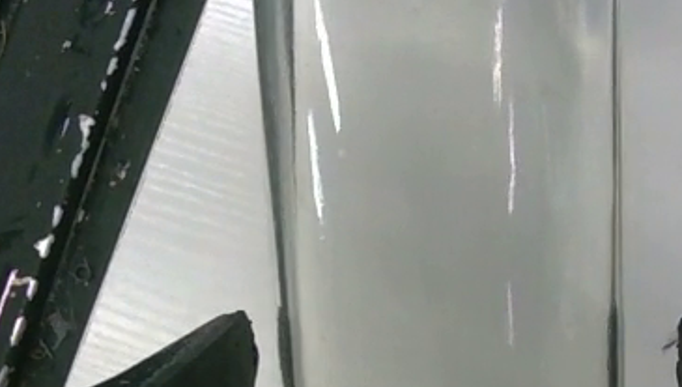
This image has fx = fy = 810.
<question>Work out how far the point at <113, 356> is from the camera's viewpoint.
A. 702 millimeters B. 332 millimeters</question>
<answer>B.</answer>
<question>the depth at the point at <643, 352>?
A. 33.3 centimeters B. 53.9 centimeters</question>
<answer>A.</answer>
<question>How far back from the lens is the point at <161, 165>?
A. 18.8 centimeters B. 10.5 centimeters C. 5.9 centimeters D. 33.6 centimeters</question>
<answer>D.</answer>
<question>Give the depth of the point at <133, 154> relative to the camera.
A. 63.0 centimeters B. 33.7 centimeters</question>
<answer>B.</answer>
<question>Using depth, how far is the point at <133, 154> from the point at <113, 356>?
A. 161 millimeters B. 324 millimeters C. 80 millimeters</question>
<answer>C.</answer>
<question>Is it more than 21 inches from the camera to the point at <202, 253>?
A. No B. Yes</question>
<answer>A.</answer>
